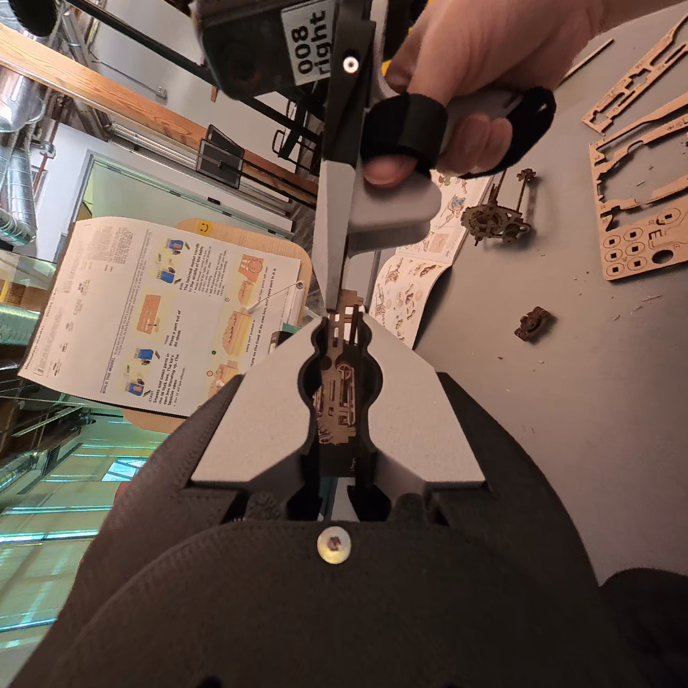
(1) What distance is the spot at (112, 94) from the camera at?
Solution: 2212 millimeters
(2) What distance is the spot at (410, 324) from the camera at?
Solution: 409 millimeters
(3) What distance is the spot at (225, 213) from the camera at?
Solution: 3880 millimeters
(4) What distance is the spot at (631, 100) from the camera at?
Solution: 239 millimeters
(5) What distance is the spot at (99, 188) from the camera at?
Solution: 3395 millimeters
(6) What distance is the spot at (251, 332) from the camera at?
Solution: 463 millimeters
